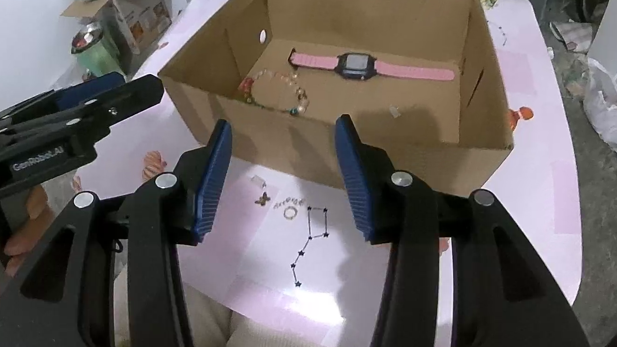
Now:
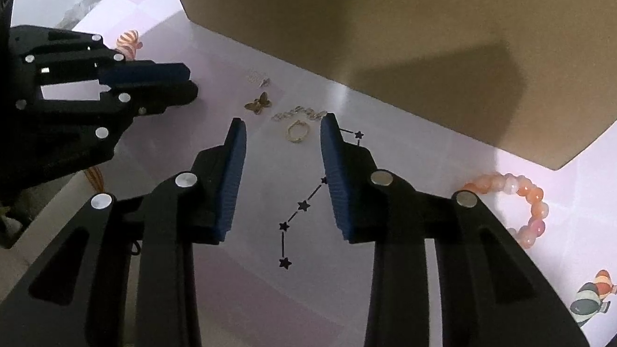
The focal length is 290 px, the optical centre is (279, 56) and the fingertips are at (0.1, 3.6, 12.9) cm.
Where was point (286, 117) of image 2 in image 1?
[281, 205]
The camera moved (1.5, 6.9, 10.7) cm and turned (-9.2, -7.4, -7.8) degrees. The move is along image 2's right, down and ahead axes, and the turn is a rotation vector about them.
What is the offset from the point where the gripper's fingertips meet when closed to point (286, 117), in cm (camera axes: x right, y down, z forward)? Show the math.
Match in image 1: (281, 205)
Lens distortion: too large to triangulate
Estimated depth ≈ 17.0 cm
Right of the camera = (x - centre x) × depth / focal length = (286 - 279) × 17.0 / 290 = 0.4 cm
Down from the camera = (y - centre y) × depth / focal length = (117 - 56) × 17.0 / 290 = 3.6 cm
From the fingertips = (right, down, depth) - fingertips = (0.4, 3.6, 17.0) - (0.1, 3.6, 12.9) = (0.3, 0.0, 4.1) cm
If I closed now, would that point be between the fingertips? no
